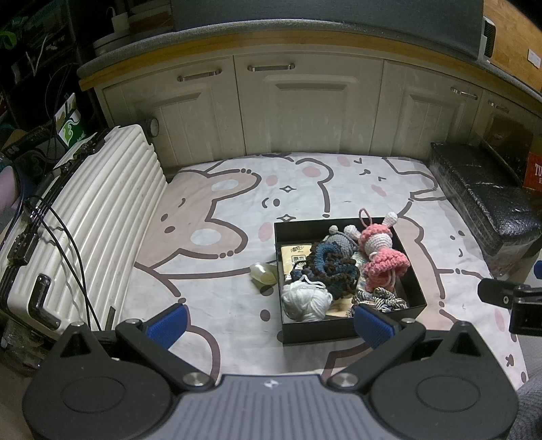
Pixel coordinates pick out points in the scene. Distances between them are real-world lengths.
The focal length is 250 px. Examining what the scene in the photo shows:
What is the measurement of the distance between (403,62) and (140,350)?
0.69 m

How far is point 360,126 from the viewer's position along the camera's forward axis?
577 mm

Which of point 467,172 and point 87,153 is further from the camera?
point 467,172

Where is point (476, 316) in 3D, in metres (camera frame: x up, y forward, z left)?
(-0.121, 0.319, -0.360)

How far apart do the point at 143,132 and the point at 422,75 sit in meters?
0.69

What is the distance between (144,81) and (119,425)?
659 mm

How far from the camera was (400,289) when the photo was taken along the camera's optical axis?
350 millimetres

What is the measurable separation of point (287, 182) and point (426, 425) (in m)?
0.57

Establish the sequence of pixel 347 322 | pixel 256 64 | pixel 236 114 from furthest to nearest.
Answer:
pixel 236 114, pixel 256 64, pixel 347 322

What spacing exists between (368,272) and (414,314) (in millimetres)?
91

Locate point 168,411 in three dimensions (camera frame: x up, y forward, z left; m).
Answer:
(-0.038, 0.046, 0.023)

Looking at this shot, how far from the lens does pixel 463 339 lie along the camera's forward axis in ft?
0.23

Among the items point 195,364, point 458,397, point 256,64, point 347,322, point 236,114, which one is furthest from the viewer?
point 236,114

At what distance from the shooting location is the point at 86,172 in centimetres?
36.0

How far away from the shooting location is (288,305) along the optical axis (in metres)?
0.29

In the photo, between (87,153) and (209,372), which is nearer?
(209,372)

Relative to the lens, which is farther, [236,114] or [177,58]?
[236,114]

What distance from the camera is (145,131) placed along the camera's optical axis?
50.1cm

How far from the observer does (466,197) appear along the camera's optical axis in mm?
457

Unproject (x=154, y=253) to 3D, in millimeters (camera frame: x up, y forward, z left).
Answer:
(-13, 472, 232)

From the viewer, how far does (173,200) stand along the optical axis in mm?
572

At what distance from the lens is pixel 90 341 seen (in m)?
0.07

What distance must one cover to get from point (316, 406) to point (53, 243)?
14.97 inches
